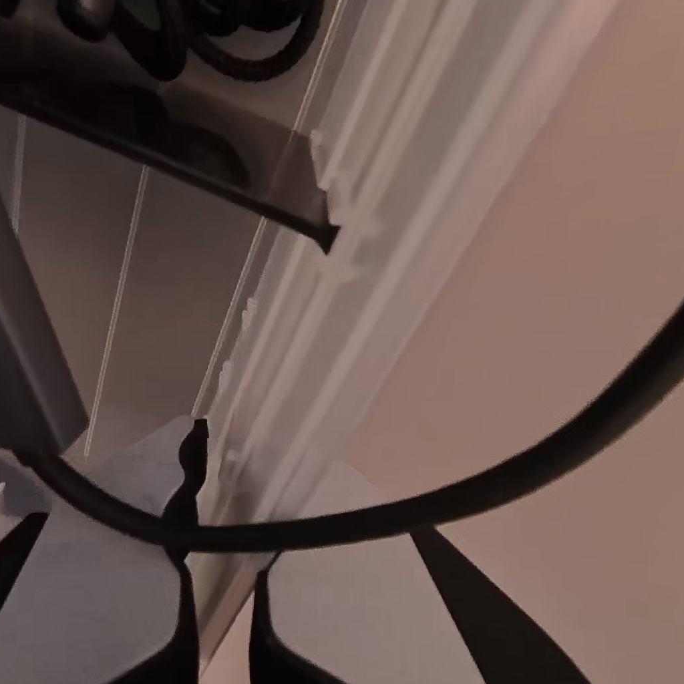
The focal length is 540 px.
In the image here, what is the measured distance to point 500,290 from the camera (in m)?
0.17

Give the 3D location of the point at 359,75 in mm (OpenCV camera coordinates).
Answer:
(1, -50, 122)

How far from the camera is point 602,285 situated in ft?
0.56

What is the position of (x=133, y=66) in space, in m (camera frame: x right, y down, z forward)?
(-0.051, -0.063, 0.135)

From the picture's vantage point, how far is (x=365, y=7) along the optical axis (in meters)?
0.14

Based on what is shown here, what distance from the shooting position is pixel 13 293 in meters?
0.06

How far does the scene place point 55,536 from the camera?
0.08m

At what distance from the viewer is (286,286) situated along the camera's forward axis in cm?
11.9

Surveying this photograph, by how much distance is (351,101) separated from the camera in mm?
121

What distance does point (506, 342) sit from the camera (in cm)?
17.8

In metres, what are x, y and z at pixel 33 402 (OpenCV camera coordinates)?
(-0.039, 0.007, 0.062)

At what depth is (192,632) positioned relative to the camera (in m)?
0.07
